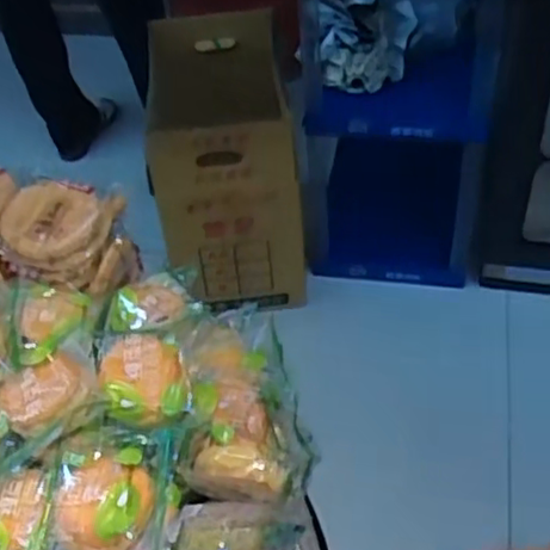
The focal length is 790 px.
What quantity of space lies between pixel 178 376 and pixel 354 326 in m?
1.392

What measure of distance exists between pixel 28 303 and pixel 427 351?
57.46 inches

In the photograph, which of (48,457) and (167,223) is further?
(167,223)

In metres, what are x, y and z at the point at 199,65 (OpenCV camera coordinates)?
(-0.171, -0.479, 1.783)

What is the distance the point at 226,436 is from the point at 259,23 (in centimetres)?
133.2

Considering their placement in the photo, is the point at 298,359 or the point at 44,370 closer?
the point at 44,370

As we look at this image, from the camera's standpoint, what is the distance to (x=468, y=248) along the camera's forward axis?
1.693m

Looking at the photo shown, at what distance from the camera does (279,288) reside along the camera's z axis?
5.735ft

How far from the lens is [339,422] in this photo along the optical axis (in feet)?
6.321

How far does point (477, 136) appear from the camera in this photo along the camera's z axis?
4.734ft

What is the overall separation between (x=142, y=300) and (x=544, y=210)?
122.6 cm

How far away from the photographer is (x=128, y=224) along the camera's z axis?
2.457m

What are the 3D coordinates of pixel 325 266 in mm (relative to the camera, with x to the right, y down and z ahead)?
(122, -21, 1915)

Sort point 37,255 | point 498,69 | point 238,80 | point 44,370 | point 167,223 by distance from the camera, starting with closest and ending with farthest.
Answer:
point 44,370 < point 37,255 < point 498,69 < point 167,223 < point 238,80

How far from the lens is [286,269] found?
1.732 metres

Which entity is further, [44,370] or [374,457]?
[374,457]

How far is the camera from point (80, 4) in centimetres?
238.7

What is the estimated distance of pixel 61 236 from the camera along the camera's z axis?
0.570 meters

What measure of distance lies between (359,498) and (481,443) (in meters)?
0.331

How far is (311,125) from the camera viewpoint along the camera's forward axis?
157.1 centimetres

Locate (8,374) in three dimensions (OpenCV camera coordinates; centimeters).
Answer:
(-15.4, 5.7, 45.4)

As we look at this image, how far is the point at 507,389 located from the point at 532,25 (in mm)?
946

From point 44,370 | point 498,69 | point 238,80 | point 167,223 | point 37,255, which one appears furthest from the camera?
point 238,80
